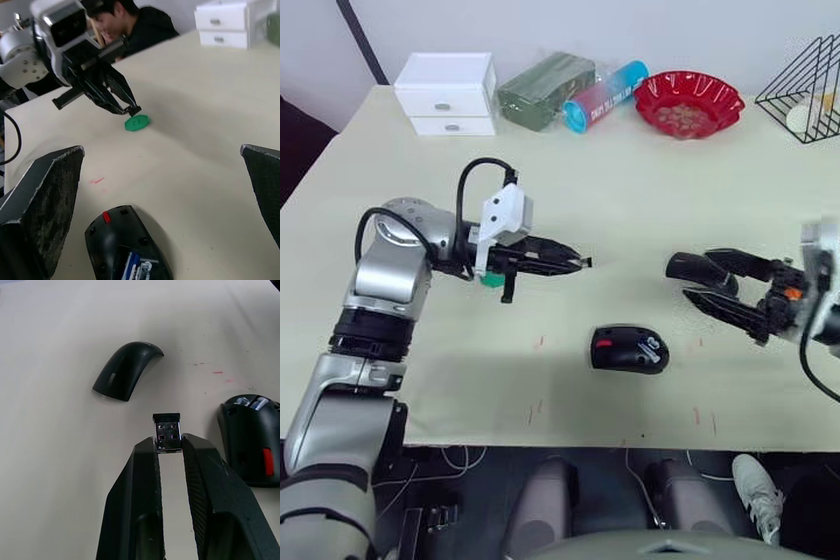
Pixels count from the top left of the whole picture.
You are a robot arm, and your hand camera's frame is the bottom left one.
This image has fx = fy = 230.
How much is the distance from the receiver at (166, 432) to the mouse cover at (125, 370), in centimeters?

About 19.3cm.

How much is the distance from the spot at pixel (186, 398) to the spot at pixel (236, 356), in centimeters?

About 9.7cm.

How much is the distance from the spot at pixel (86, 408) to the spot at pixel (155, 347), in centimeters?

About 12.8cm.

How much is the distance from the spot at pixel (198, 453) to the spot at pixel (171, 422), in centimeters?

About 3.7cm.

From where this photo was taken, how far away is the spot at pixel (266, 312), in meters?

About 0.345m.

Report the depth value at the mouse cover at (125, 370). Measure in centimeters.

About 28.7cm.

